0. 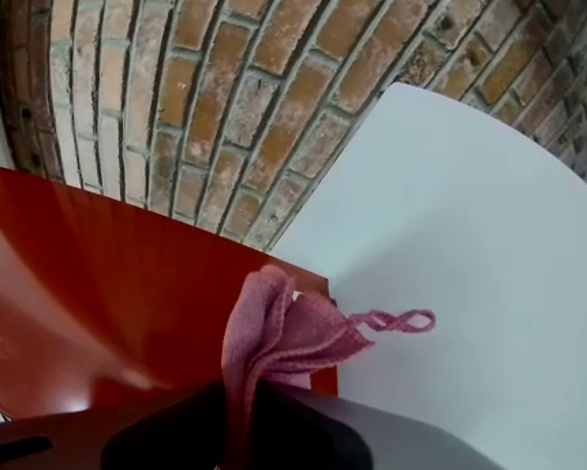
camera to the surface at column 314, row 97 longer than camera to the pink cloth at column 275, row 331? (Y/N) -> Y.
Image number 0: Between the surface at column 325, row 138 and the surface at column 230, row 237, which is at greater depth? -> The surface at column 230, row 237.
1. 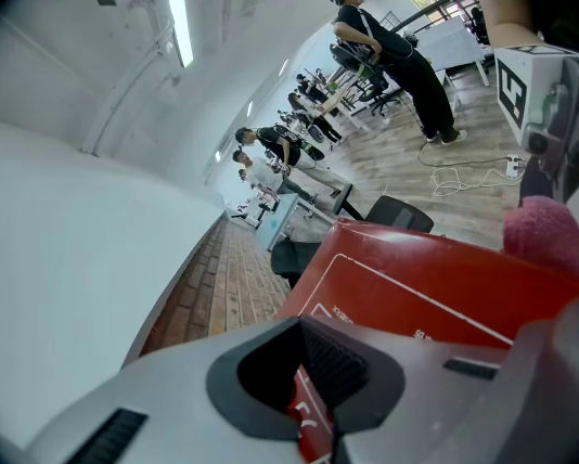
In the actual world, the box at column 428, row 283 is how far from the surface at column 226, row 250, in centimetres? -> 129.2 cm.
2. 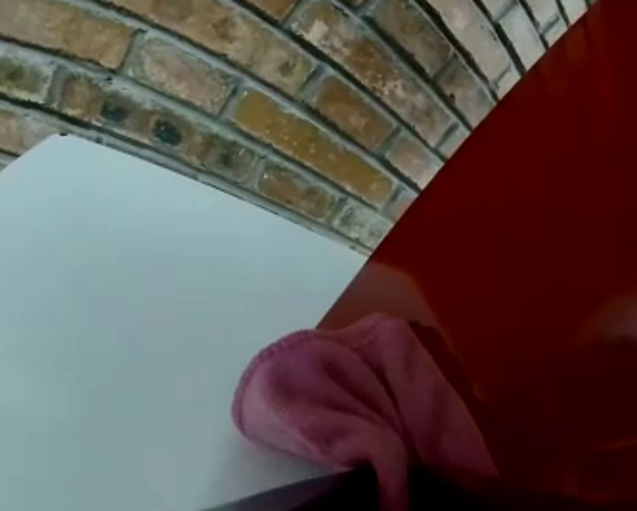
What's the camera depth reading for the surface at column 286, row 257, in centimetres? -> 35.4 cm.
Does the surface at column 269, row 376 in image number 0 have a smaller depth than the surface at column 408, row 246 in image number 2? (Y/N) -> Y.
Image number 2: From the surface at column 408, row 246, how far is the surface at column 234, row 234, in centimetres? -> 22.2 cm.
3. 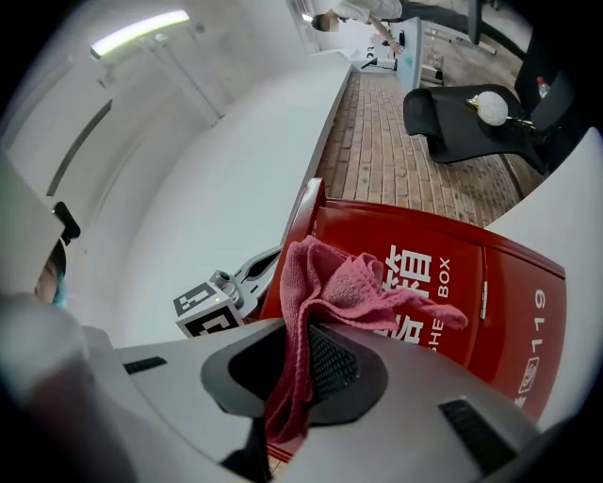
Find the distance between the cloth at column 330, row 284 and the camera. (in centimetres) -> 10.7 cm.
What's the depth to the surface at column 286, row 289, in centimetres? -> 10.7 cm.
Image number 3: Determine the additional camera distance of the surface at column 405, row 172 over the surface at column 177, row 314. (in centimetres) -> 43.0 cm.
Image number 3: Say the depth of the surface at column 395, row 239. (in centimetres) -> 11.8 cm.
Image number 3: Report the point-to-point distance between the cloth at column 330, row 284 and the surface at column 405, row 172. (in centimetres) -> 78.8 cm.
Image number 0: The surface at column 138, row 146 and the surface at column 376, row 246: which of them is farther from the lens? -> The surface at column 138, row 146.
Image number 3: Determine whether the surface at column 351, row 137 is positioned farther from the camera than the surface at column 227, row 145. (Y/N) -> N.
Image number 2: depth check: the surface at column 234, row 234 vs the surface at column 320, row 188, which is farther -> The surface at column 320, row 188.
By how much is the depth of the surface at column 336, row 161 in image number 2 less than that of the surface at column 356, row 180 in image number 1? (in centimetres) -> 179.2 cm.
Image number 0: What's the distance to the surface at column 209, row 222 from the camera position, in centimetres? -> 43.9 cm.
